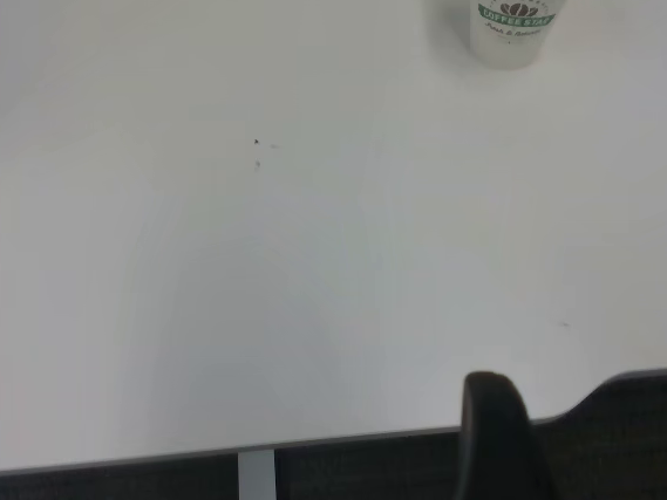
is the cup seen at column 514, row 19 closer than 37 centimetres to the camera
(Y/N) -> N
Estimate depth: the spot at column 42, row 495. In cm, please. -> 134.4 centimetres
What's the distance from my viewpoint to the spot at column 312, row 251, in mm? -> 524 millimetres
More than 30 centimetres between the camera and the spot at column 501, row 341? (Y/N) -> Y
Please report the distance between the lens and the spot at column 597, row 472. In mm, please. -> 1308 millimetres
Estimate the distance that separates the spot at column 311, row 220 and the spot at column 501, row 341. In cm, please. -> 16.3 centimetres
